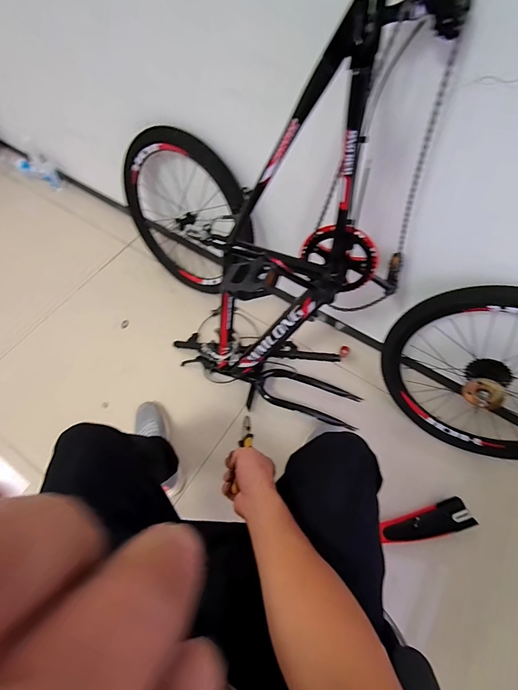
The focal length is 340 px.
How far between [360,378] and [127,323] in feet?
2.774

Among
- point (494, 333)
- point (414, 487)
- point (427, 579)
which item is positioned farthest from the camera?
point (414, 487)

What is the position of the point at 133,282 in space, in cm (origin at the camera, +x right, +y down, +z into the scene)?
(-48.8, -24.3, 132.1)

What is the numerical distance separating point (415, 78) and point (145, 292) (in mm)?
1040

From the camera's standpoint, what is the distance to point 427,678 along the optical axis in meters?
0.338

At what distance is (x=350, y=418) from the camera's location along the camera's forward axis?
1.113 metres

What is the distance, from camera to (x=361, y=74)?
421mm

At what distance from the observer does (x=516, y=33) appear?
0.776 meters

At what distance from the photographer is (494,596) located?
859mm

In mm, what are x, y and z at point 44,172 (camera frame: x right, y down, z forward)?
(-972, -781, 1534)

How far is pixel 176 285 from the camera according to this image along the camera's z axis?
1.292m

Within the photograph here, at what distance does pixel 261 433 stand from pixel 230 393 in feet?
0.531

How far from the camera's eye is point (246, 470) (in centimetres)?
50.9

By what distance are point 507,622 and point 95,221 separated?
240.7 cm

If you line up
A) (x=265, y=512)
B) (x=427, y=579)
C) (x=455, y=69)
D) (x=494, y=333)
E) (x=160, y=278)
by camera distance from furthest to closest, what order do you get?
(x=160, y=278) > (x=427, y=579) > (x=494, y=333) > (x=455, y=69) > (x=265, y=512)

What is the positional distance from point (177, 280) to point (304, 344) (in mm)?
540

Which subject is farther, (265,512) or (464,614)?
(464,614)

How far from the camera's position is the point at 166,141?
3.155 feet

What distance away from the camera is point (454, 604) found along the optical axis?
0.877m

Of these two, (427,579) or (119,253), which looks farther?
(119,253)

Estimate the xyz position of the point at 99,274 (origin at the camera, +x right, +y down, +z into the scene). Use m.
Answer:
(-0.632, -0.278, 1.342)

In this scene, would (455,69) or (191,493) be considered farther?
(191,493)

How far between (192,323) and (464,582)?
1096mm
